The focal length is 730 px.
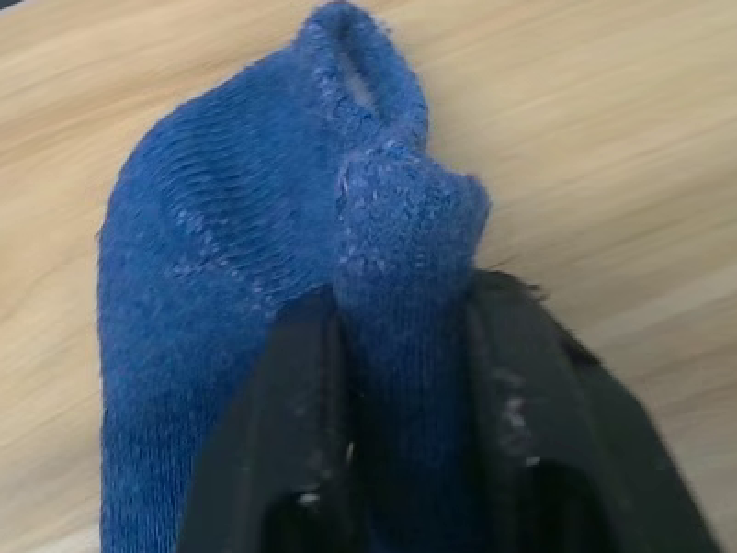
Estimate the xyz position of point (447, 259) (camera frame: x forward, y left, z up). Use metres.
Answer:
(0.087, -0.010, 0.002)

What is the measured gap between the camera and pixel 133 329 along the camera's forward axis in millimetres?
118

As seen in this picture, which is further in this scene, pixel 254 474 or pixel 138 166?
pixel 138 166

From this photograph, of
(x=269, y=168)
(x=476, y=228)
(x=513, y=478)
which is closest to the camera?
(x=513, y=478)

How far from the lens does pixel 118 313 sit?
0.121 metres

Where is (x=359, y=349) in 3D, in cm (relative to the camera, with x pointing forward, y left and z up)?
(8.7, 0.1, -0.9)

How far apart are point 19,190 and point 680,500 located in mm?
163

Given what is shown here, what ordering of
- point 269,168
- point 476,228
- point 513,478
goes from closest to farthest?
point 513,478
point 476,228
point 269,168

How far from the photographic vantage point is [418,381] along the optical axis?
3.35 inches

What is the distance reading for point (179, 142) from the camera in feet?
0.425

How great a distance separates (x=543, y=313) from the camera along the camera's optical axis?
8.4cm

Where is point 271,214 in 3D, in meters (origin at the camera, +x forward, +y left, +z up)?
(0.123, 0.017, 0.011)

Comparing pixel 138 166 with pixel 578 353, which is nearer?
pixel 578 353

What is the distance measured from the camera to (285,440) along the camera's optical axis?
71 millimetres

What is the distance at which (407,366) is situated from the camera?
0.085m

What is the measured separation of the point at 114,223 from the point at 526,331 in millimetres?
82

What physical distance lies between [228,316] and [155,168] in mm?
33

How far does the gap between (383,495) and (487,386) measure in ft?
0.075

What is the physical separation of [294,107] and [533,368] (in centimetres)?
7.7

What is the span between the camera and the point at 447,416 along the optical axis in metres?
0.085

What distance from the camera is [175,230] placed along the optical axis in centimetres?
12.2

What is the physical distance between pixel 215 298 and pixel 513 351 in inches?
2.22

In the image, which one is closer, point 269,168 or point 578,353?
point 578,353
